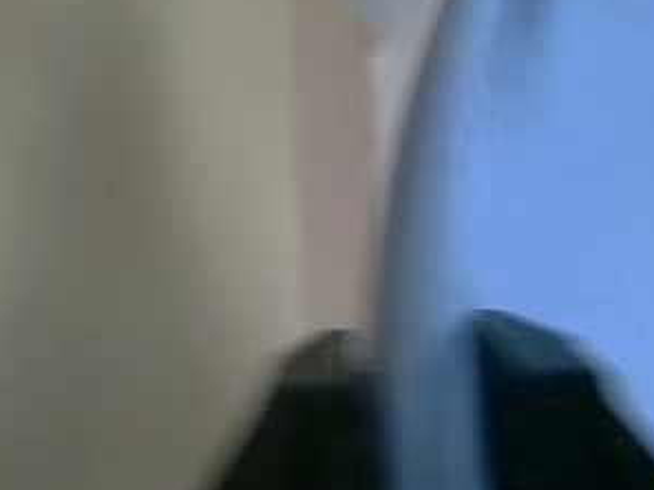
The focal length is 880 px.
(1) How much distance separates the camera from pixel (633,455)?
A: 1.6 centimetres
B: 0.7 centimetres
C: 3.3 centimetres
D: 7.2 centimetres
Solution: D
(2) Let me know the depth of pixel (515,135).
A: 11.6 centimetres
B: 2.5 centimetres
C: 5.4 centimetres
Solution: A
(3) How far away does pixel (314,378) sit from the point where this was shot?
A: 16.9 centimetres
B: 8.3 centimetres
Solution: B
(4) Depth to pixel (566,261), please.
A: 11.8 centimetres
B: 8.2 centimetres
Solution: A
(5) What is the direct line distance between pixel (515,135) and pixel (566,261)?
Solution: 1.8 centimetres
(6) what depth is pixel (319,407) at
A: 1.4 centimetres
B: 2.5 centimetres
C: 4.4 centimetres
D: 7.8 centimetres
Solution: D
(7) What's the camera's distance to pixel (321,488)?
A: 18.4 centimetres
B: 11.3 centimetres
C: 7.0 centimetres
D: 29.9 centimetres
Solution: C
